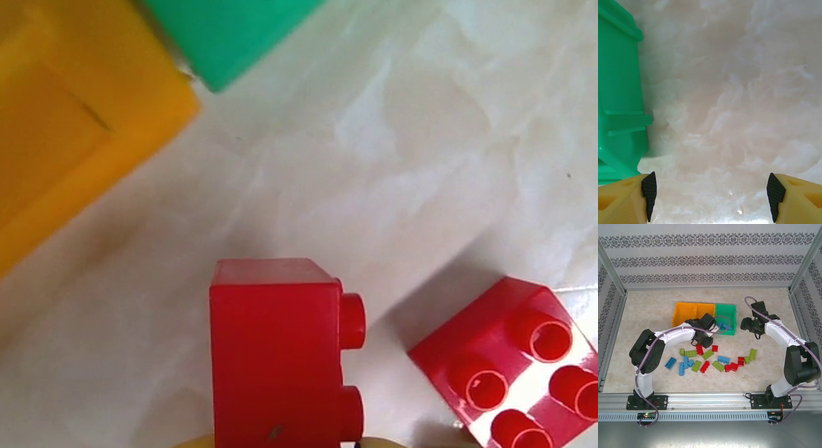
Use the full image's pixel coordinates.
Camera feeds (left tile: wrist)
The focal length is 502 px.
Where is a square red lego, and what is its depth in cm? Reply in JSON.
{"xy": [518, 374], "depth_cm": 10.5}
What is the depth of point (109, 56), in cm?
7.6
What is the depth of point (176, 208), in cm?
12.0
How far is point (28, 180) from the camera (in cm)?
8.4
